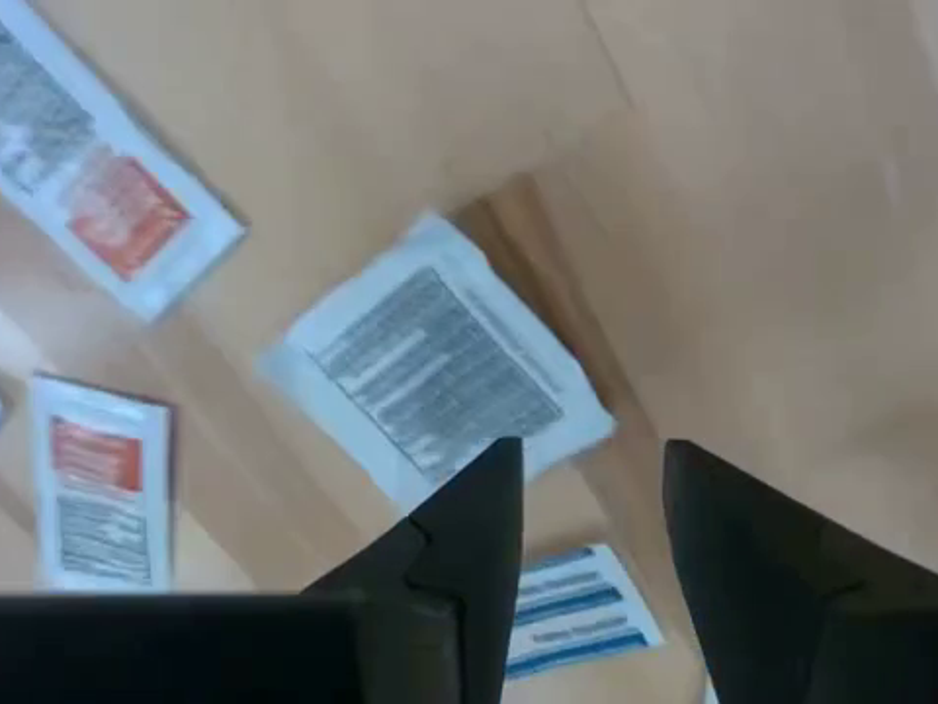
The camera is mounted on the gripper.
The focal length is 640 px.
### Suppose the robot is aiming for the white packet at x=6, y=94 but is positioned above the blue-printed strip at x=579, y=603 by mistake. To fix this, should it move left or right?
left

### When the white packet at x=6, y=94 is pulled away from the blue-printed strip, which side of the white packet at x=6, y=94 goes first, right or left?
left

